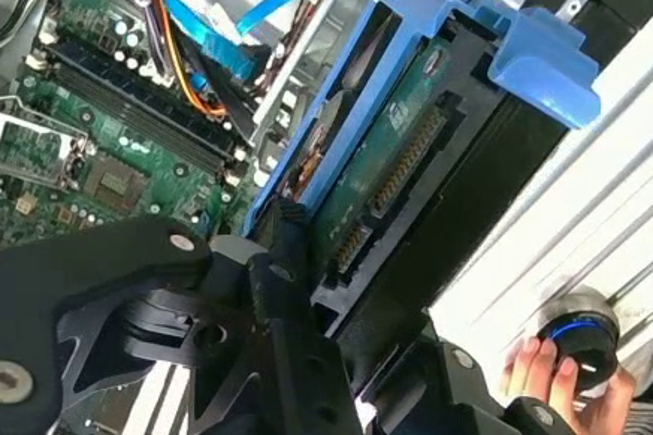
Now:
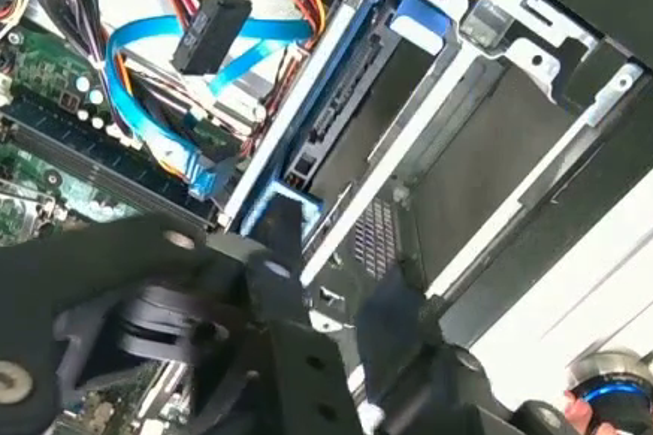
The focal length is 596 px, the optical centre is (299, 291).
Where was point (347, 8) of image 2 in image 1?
out of view
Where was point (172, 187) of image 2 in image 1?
[196, 124]
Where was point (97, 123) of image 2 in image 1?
[132, 63]
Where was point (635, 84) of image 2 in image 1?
[583, 8]
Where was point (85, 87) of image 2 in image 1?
[123, 30]
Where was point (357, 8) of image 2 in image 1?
out of view
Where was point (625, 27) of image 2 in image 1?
out of view
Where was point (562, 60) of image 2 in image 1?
out of view
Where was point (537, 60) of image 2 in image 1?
out of view
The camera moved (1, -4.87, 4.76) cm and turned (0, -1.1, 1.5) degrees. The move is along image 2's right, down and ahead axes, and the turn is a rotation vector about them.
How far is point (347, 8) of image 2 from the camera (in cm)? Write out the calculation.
Same point in image 1: out of view, so can't triangulate
Depth ≈ 18.7 cm
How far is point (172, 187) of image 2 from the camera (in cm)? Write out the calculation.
Same point in image 1: (196, 124)
Lens distortion: small
Without the rotation = (196, 124) rotated by (0, 1.1, -1.5) degrees = (203, 127)
Shift in y = 127 - 187 = -60 px
Pixels from centre = 127 - 291 = -164 px
Depth = (focal length · move down - pixels from centre · move ahead) / shift = (596 · (-4.87) - (-164) · 4.76) / (-60) = (-2902.52 - (-780.64)) / (-60) = -2121.88 / (-60) = 35.4 cm
